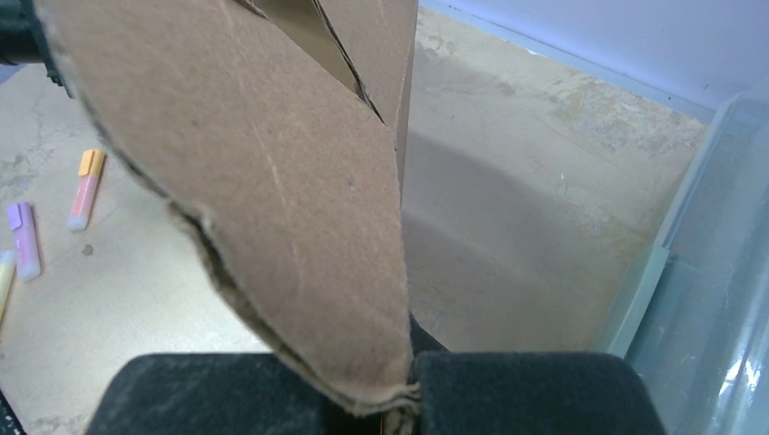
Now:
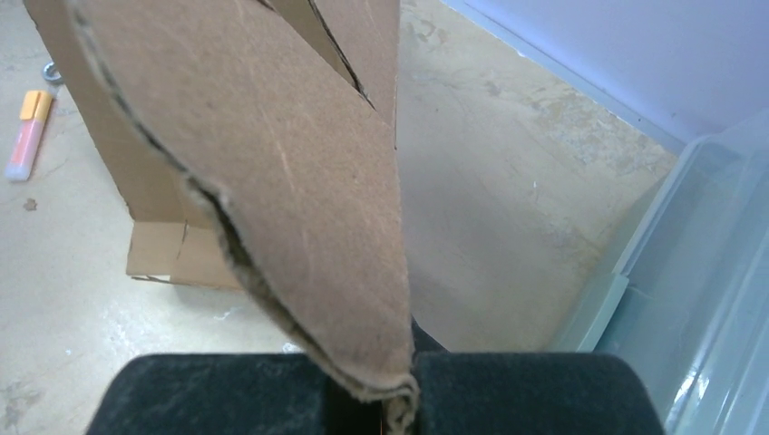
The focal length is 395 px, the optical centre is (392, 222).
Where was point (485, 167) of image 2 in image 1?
[508, 165]
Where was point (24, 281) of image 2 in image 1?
[83, 320]
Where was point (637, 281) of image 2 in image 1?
[679, 252]
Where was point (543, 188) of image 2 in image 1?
[572, 179]
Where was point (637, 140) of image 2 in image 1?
[668, 117]
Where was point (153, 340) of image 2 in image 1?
hidden
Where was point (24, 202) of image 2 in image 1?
[82, 248]
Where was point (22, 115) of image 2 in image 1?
[80, 172]
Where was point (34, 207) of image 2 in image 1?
[90, 252]
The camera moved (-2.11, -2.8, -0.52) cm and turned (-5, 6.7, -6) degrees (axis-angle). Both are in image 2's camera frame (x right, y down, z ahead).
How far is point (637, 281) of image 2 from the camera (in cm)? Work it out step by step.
Match in image 1: (679, 252)
Lens distortion: small
Corrected for the turn = (679, 252) rotated by (5, -6.7, 6) degrees = (610, 242)
Parallax in y = 242 - 281 = -39 px
Pixels from centre = 242 - 222 = 20 px
Depth = (focal length * move down - pixels from centre * move ahead) / parallax = (395 * (-2.8) - 20 * (-0.52)) / (-39) = (-1106 - (-10.4)) / (-39) = -1095.6 / (-39) = 28.1 cm
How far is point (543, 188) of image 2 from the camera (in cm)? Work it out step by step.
Match in image 1: (572, 179)
Lens distortion: small
Corrected for the turn = (572, 179) rotated by (5, -6.7, 6) degrees = (526, 163)
Parallax in y = 163 - 188 = -25 px
Pixels from centre = 163 - 222 = -59 px
Depth = (focal length * move down - pixels from centre * move ahead) / parallax = (395 * (-2.8) - (-59) * (-0.52)) / (-25) = (-1106 - 30.68) / (-25) = -1136.68 / (-25) = 45.5 cm
